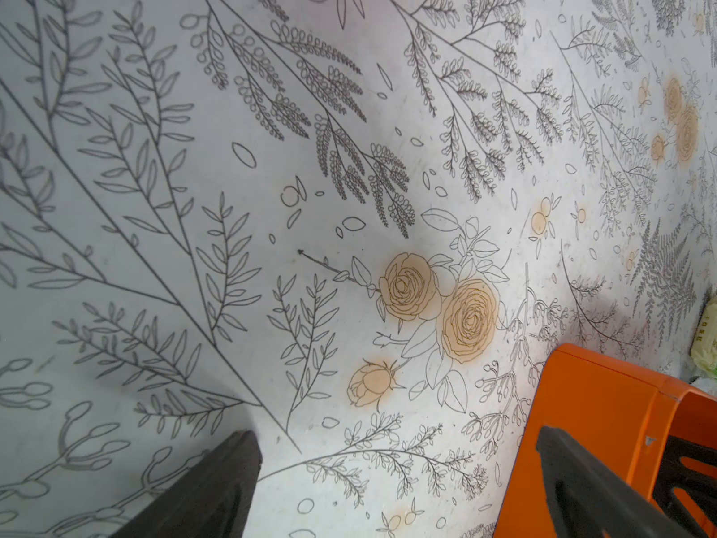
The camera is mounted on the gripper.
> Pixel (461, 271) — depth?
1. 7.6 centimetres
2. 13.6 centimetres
2
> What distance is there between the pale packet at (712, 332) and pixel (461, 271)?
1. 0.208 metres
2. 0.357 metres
2
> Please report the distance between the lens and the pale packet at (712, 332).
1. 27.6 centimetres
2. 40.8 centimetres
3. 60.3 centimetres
1
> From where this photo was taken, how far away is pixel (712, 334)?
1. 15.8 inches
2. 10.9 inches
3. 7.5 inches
2
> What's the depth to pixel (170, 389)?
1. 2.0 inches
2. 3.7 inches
2
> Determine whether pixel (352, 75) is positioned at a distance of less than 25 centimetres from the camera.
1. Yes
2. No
1
